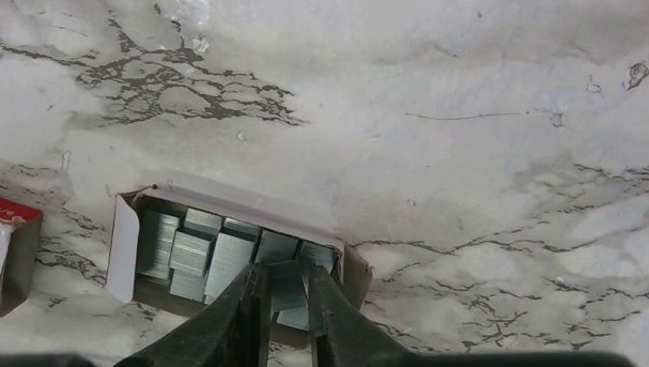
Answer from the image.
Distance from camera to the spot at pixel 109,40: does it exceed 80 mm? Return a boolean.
true
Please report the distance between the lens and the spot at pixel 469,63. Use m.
0.143 m
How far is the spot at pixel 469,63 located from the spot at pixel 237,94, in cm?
7.1 cm
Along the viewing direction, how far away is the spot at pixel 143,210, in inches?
5.7 in
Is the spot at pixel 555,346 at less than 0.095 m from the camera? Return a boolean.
false
